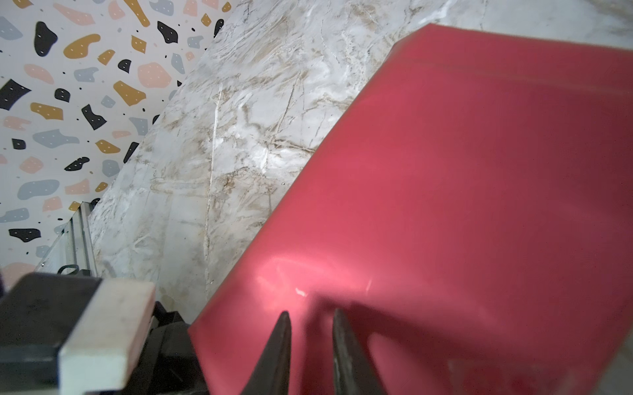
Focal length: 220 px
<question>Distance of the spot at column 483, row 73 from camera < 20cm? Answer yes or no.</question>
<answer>Yes.</answer>
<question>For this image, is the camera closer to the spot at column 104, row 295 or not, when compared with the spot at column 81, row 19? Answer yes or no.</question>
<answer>Yes.</answer>
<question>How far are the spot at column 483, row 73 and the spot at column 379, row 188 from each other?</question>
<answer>8.0cm.</answer>
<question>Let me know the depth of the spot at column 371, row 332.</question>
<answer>8.8cm.</answer>
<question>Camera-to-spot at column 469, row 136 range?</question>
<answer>9.9cm.</answer>
